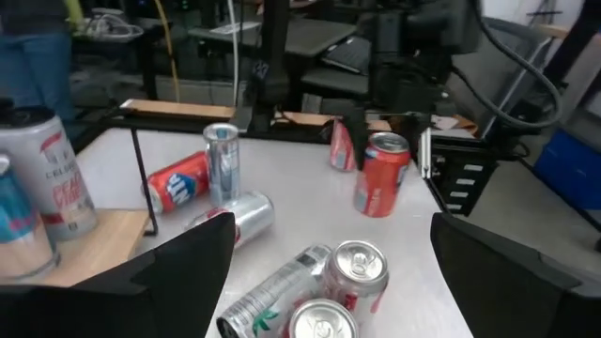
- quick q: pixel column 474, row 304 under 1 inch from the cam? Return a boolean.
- False
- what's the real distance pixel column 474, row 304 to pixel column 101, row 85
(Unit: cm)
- ~373.3 centimeters
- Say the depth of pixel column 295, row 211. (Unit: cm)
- I'd say 53.0 centimeters.
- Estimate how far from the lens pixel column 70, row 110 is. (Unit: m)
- It's roughly 1.732 meters from the lens.
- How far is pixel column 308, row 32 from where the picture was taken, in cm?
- The camera is 116.2 centimeters from pixel column 308, row 32.
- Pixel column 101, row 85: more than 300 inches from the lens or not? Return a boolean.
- False
